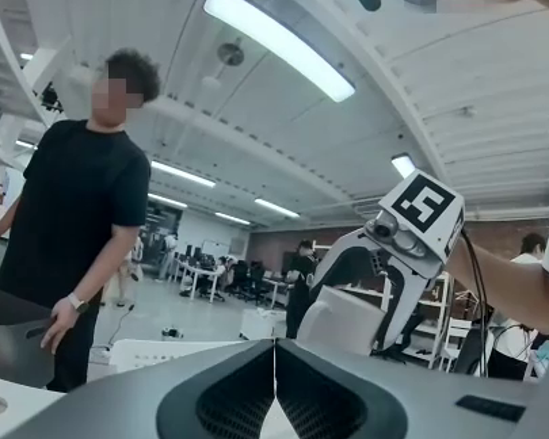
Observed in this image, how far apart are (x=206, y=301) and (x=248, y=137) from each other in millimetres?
3658

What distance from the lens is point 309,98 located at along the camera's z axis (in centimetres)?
212.1

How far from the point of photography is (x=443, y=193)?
18.0 cm

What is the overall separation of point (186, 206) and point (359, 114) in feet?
14.95

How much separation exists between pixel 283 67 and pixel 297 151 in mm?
1493

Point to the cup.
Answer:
[339,320]

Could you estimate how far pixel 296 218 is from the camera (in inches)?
207.49

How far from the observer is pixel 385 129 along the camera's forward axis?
2261mm

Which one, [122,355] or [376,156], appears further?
[376,156]

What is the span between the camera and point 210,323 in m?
3.17

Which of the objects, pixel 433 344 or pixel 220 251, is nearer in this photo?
pixel 433 344

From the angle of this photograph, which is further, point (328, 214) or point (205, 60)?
point (328, 214)

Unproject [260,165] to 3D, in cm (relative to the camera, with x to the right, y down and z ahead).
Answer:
(-25.3, -100.6, 379.7)

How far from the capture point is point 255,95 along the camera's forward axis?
2.22 metres

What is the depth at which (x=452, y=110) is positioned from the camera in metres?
1.64

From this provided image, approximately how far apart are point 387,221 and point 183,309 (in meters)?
4.14

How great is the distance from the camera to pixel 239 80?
2031 millimetres

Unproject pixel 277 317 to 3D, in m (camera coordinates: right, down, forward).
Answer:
(0.042, 1.570, 3.051)
